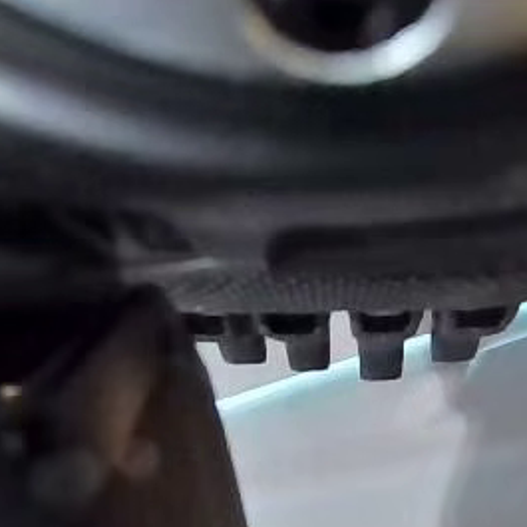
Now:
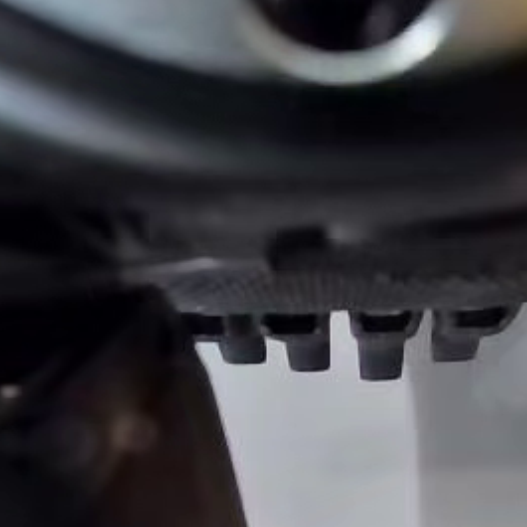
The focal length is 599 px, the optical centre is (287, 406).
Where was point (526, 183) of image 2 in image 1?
on the gripper
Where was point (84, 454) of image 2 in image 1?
on the gripper
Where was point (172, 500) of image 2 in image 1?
on the gripper
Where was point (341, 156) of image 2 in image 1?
moved
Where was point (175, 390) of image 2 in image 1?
on the gripper
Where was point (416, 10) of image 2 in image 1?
moved
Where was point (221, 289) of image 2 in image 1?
on the gripper
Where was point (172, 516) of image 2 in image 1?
on the gripper
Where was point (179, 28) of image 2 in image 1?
moved
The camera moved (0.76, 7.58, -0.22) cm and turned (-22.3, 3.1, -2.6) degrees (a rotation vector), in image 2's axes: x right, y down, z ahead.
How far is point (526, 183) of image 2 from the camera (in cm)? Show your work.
In image 1: it moves with the camera, so can't triangulate
Depth ≈ 6.2 cm
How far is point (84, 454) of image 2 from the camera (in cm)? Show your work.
In image 1: it moves with the camera, so can't triangulate
Depth ≈ 4.5 cm
